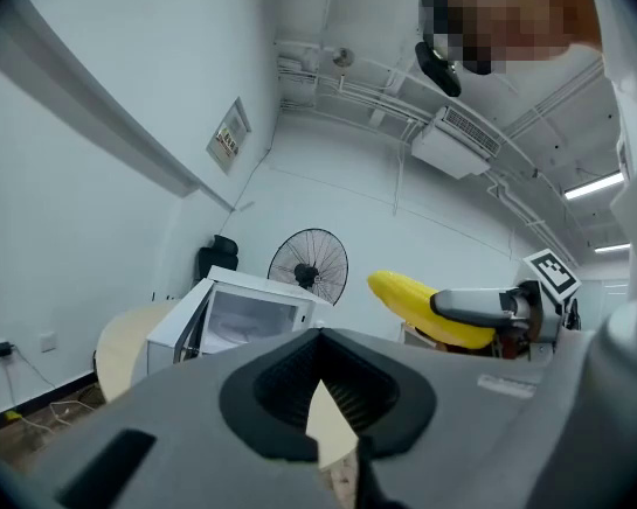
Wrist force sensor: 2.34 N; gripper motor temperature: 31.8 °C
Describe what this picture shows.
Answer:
A wide-angle view from a gripper in a white-walled room shows a yellow, elongated object held by another gripper, with an open white microwave-like appliance, a black fan and an air-conditioning unit behind.
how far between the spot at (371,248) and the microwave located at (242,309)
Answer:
around 1.61 metres
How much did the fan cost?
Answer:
The photo can't show what the fan cost, so I can't tell.
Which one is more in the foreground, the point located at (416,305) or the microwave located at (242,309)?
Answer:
the point located at (416,305)
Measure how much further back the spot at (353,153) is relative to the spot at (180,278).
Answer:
around 0.78 metres
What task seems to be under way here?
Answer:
A gripper seems to be picking up or moving a long yellow object.
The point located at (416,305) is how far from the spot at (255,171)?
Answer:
around 2.21 metres
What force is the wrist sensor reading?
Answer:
2.34 N
